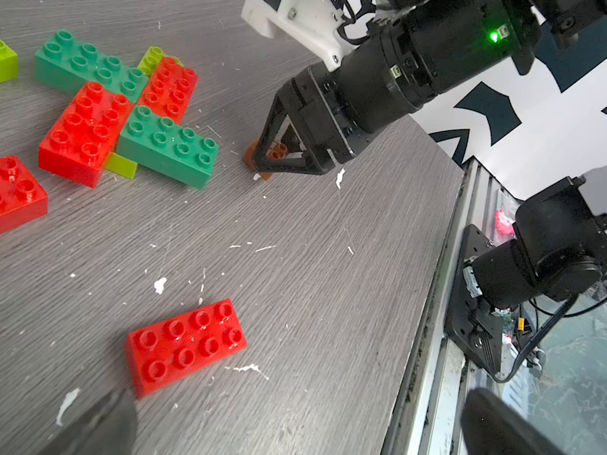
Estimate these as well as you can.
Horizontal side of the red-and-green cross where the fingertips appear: right
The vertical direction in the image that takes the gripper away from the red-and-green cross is down.
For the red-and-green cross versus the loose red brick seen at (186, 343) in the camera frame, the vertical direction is up.
